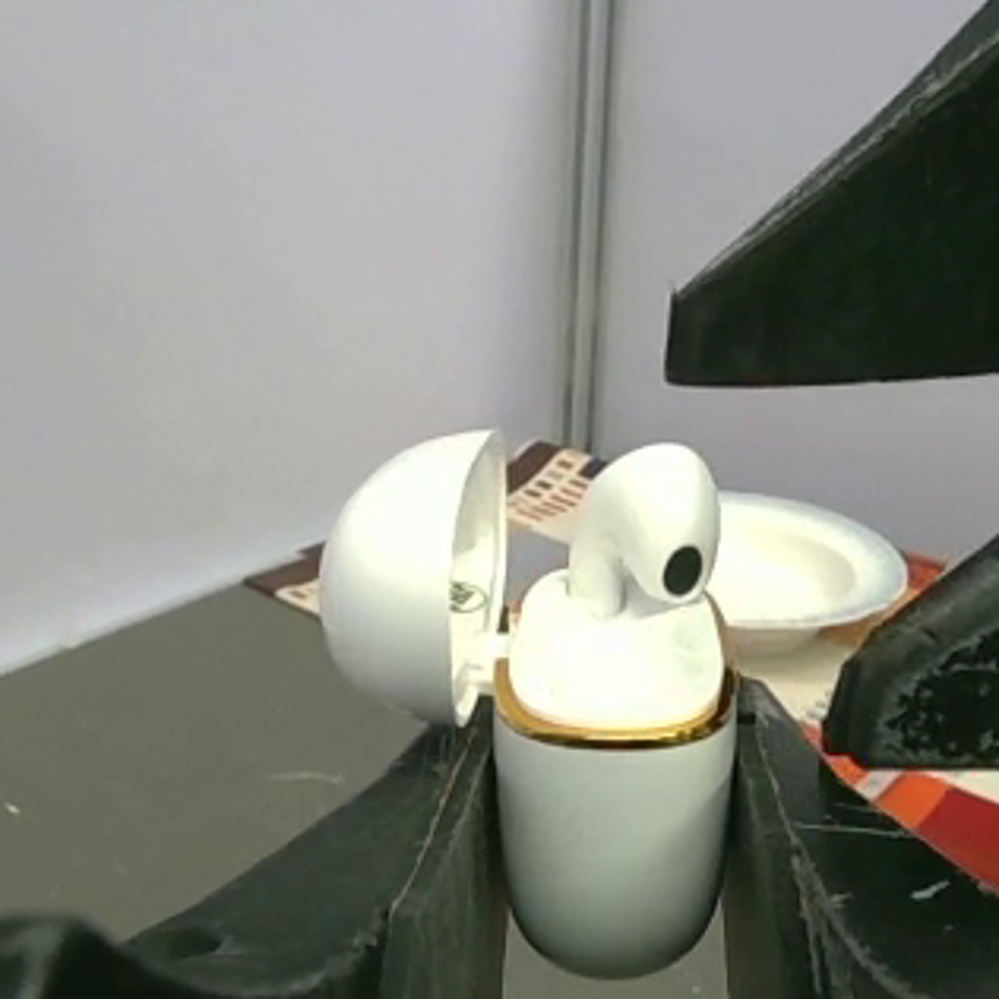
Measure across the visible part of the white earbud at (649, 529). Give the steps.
Actual span ≈ 1.5 cm
Opposite edges: (576, 529), (719, 529)
Apparent span = 719 − 576 = 143 px
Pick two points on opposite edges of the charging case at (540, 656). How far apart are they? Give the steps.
Actual span ≈ 5.6 cm
Opposite edges: (401, 456), (714, 908)
Apparent span = √((714 − 401)² + (908 − 456)²) = 550 px
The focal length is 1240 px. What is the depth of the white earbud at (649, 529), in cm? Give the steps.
Depth = focal length × actual span / apparent span = 1240 × 1.5 / 143 = 13.0 cm
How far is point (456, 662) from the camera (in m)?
0.122
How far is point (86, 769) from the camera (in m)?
0.614
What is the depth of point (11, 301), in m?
0.666
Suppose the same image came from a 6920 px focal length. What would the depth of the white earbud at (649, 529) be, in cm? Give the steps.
Depth = focal length × actual span / apparent span = 6920 × 1.5 / 143 = 72.6 cm
